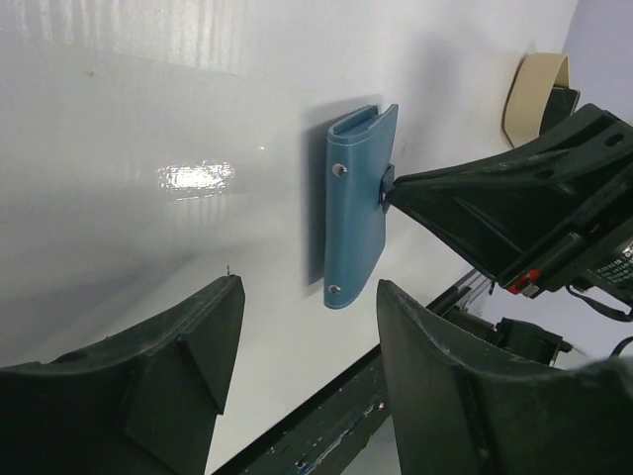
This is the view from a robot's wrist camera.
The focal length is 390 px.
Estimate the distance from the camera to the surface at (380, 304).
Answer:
Somewhere near 13.7 cm.
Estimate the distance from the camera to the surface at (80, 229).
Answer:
Somewhere near 12.4 cm.
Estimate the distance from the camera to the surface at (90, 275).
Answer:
Somewhere near 13.1 cm.
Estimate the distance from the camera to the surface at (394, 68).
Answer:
Somewhere near 24.0 cm.
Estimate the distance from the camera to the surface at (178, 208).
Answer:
Somewhere near 15.0 cm.
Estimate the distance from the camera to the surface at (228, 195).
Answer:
Somewhere near 16.8 cm.
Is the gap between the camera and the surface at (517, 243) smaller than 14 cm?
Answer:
nope
